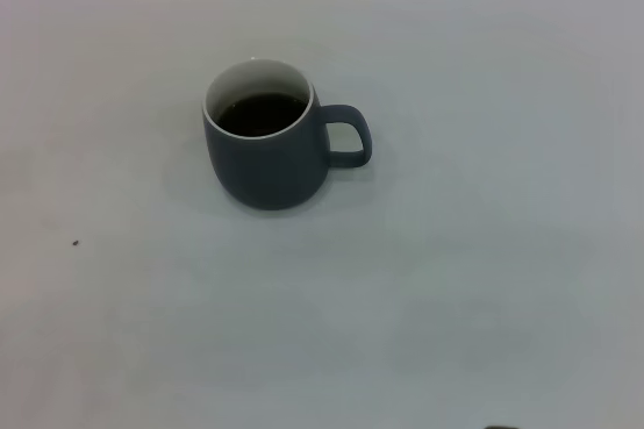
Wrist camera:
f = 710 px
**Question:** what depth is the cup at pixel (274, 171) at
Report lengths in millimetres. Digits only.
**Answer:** 527

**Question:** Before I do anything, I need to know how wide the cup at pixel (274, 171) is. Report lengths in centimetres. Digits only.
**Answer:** 9.5

